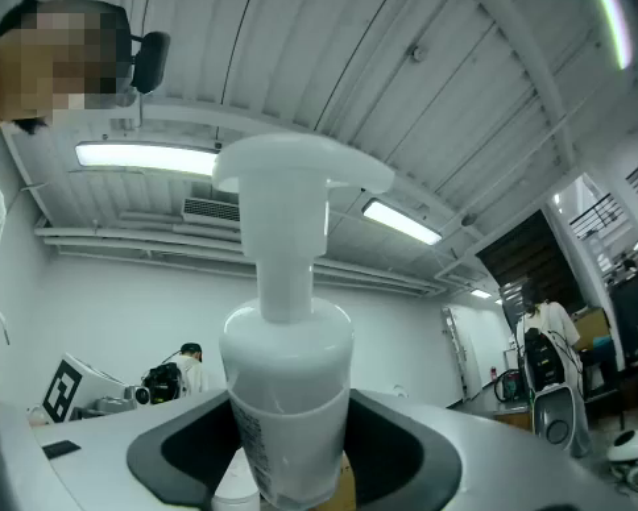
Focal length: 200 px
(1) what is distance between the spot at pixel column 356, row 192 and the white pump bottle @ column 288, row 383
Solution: ~2.15 metres
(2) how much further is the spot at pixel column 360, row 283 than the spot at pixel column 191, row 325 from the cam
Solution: ~1.26 metres
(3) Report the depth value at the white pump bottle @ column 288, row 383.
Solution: ~0.05 metres
